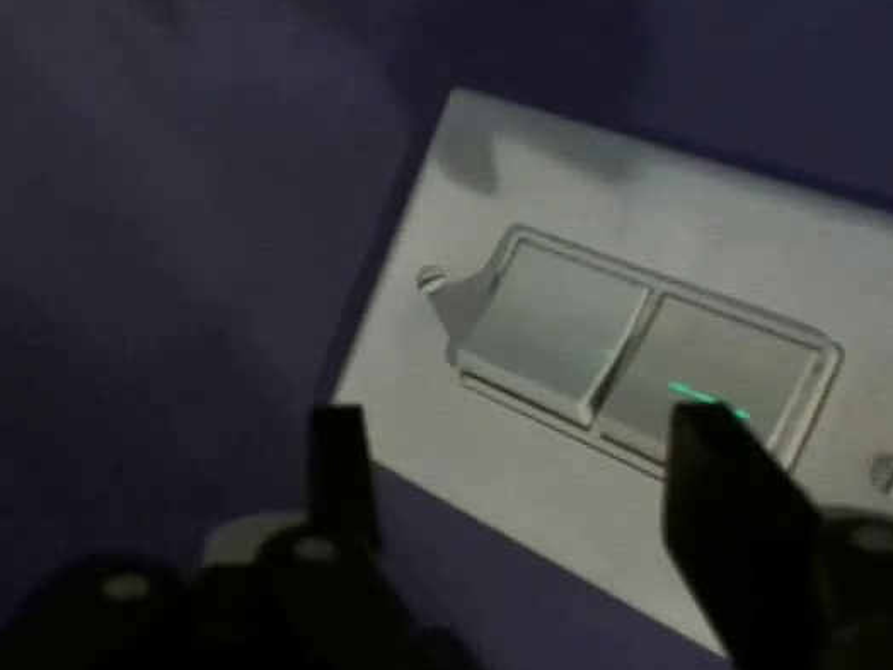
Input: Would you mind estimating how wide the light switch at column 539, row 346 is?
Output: Roughly 28 mm.
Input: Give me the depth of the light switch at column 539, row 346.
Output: Roughly 239 mm.
